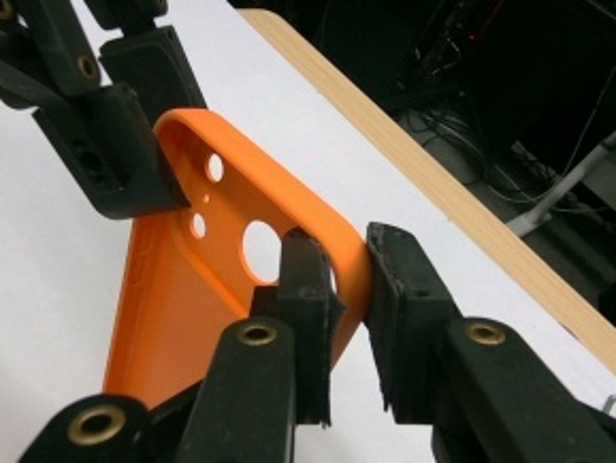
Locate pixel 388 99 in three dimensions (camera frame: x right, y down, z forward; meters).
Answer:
(0.300, -0.490, 1.722)

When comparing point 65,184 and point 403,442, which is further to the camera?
point 65,184

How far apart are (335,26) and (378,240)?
1614 mm

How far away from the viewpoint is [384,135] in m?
0.536

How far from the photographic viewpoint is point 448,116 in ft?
6.552

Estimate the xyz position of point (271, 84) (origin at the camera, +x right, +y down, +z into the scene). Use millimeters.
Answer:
(-38, -153, 481)

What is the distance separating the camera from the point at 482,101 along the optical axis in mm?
1811

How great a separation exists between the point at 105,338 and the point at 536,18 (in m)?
1.798

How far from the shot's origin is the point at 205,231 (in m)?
0.128

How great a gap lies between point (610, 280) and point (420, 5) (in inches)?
45.65

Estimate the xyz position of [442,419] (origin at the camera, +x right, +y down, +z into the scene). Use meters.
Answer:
(0.021, 0.029, 0.071)

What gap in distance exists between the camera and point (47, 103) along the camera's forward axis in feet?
0.323

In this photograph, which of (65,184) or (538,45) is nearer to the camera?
(65,184)

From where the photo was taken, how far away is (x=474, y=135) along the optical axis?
73.07 inches

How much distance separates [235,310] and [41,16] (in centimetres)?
7.9

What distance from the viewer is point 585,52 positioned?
1375 mm

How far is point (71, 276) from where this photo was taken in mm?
269

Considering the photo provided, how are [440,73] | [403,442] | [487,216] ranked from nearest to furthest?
[403,442] < [487,216] < [440,73]

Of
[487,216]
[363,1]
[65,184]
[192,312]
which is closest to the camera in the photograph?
[192,312]

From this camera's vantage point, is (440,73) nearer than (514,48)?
No

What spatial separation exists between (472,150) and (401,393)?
1923 mm

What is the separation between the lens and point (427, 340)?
2.90 inches
